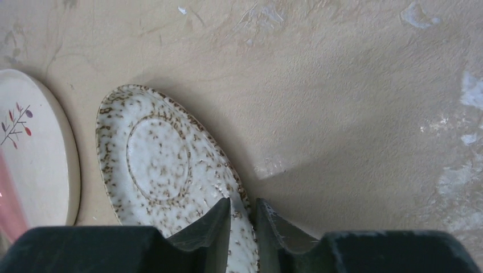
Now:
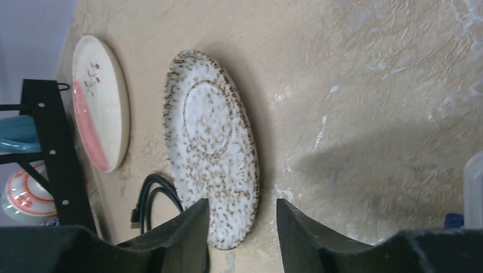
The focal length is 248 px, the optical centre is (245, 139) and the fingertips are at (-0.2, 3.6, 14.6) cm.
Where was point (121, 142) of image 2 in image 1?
[65, 220]
